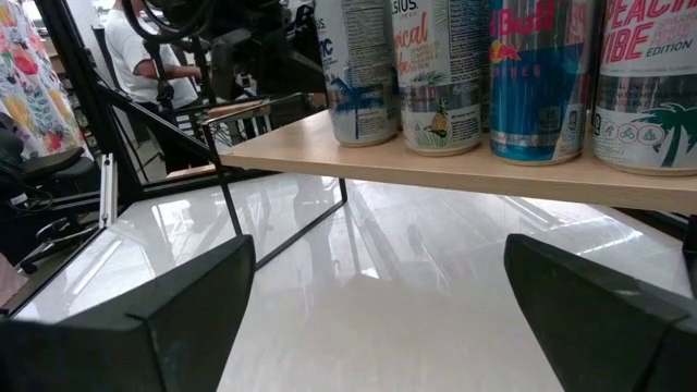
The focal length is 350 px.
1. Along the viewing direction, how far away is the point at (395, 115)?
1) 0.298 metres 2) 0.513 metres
1
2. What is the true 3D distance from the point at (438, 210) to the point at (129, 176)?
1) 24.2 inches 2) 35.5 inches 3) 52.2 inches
1
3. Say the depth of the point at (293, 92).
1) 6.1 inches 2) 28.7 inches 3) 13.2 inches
3
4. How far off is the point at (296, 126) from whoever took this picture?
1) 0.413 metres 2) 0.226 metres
1
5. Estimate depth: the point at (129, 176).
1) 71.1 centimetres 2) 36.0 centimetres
1
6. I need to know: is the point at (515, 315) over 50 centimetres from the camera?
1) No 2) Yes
1
